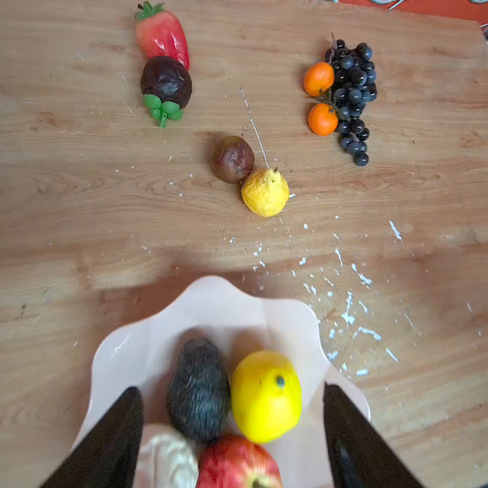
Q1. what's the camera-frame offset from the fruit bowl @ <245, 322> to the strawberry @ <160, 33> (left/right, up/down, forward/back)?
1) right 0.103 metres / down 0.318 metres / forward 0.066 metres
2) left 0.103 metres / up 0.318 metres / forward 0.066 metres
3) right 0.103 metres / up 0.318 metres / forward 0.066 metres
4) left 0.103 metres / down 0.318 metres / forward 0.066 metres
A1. 2

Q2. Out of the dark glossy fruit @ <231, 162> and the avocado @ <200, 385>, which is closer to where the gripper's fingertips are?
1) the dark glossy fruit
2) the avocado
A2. 2

